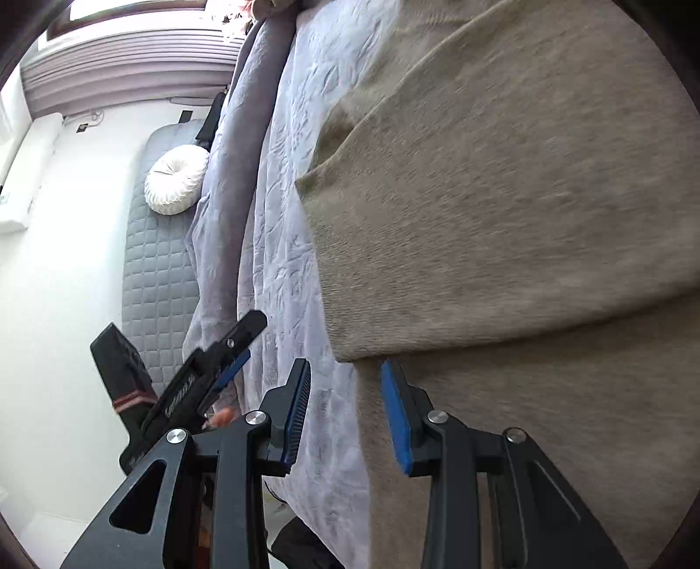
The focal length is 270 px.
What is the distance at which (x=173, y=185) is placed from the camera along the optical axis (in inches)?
38.88

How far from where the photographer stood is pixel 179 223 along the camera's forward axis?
1.079 meters

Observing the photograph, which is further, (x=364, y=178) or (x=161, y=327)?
(x=161, y=327)

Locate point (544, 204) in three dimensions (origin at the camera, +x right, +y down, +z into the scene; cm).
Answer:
(7.5, -3.5, 7.4)

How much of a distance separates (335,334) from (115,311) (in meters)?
1.449

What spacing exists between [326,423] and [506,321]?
18.2 cm

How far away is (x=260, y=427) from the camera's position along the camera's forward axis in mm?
75

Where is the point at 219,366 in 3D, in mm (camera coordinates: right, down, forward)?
(-97, 53, 192)

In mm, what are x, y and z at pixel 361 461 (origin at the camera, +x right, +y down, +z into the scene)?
(14, 123, 177)

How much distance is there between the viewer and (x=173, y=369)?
3.414ft

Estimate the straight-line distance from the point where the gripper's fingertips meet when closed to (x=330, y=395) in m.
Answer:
0.096

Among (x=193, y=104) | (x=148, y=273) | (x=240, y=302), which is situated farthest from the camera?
(x=193, y=104)

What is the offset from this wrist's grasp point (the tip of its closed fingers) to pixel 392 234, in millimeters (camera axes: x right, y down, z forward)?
(26, -72, 16)

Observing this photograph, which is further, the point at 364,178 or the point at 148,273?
the point at 148,273

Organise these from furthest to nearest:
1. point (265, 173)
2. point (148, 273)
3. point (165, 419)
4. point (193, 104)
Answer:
point (193, 104)
point (148, 273)
point (265, 173)
point (165, 419)

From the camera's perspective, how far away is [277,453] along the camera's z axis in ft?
0.228

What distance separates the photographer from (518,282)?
87mm

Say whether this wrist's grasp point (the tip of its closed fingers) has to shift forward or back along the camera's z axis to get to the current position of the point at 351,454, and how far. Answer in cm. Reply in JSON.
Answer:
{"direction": "forward", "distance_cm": 5.9}

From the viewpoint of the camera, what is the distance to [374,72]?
0.145 m

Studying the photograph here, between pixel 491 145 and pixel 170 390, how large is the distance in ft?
0.817

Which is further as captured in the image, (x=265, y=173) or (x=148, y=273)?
(x=148, y=273)

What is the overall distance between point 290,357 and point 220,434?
217 millimetres

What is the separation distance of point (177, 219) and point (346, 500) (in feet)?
4.317

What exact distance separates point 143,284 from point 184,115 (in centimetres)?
141.1

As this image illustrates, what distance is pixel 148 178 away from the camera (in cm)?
96.4

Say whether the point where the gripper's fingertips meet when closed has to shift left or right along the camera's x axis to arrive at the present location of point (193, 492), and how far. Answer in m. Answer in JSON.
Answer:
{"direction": "left", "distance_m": 0.045}

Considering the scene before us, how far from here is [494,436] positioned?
6.9 centimetres
